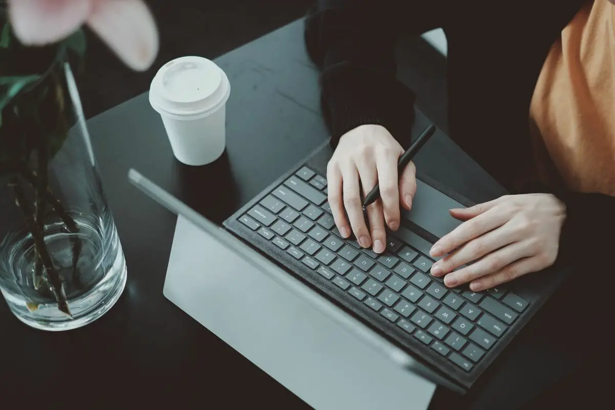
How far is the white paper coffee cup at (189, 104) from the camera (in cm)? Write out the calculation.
Opposite edges: (191, 56), (191, 166)
True size ~ 13.3 cm
Apparent size = 166 - 56 = 110 px
Focal length ~ 570 px
Distance from the camera = focal length * true size / apparent size = 570 * 13.3 / 110 = 68.9 cm
